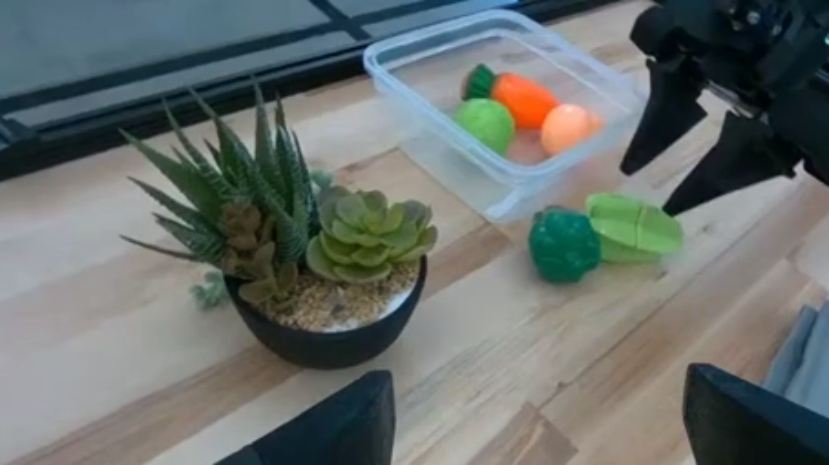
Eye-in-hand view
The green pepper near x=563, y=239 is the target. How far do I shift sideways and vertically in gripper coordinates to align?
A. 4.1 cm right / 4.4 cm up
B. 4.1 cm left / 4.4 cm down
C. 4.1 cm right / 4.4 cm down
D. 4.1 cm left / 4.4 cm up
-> C
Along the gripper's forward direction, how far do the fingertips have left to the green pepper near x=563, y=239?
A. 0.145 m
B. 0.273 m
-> B
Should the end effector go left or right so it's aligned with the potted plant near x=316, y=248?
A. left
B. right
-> A
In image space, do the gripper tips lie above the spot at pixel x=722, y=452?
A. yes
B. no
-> A
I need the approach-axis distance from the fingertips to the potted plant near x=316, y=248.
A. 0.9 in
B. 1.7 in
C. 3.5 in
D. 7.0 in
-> D
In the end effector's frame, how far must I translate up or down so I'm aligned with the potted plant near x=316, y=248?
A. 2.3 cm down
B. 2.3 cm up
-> A
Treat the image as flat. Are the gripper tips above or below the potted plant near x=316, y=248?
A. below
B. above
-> A
